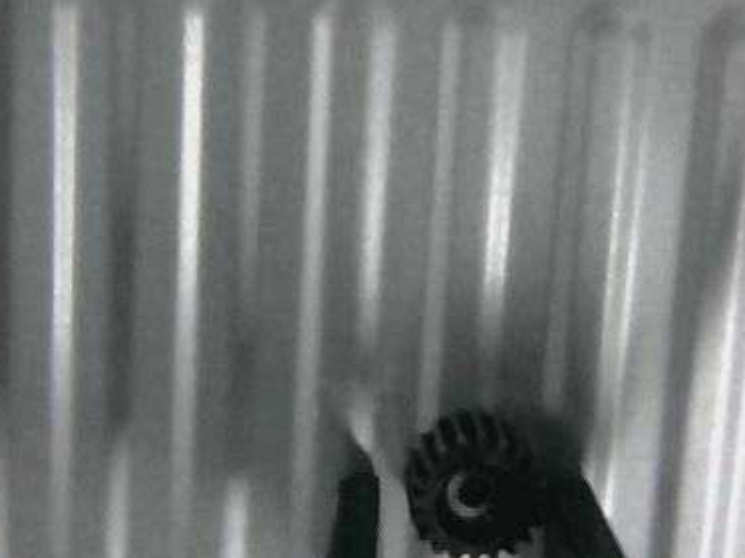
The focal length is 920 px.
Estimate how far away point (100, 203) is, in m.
0.145
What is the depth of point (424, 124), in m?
0.142
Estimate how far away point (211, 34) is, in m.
0.141
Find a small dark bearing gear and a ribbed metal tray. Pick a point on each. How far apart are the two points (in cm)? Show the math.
Small dark bearing gear: at (473, 483), depth ≈ 14.7 cm
Ribbed metal tray: at (221, 134), depth ≈ 14.3 cm
Gap across the image ≈ 6.8 cm
Depth gap = 14.7 − 14.3 = 0.4 cm
Straight-line distance = √(gap across the image² + depth gap²) = √(6.8² + 0.4²) = 6.8 cm
